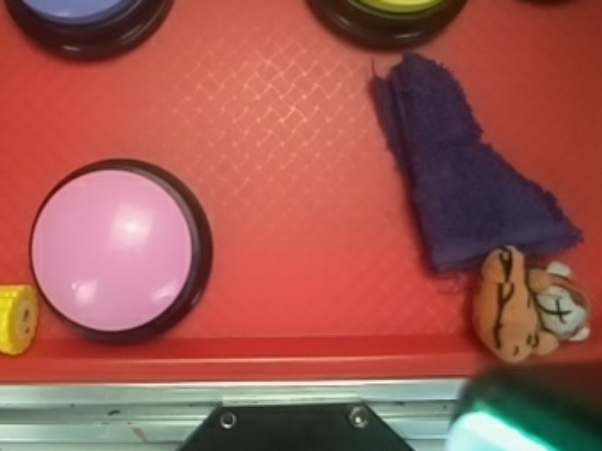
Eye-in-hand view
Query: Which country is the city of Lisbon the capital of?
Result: Lisbon is the capital of Portugal.
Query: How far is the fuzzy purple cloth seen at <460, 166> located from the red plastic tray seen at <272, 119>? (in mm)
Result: 92 mm.
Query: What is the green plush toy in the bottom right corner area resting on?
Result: The plush toy is orange, not green; it's on the red surface.
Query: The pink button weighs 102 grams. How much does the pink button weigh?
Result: 102 grams
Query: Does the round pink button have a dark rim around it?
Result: Yes, the pink button has a dark rim around it.
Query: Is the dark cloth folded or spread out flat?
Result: Folded
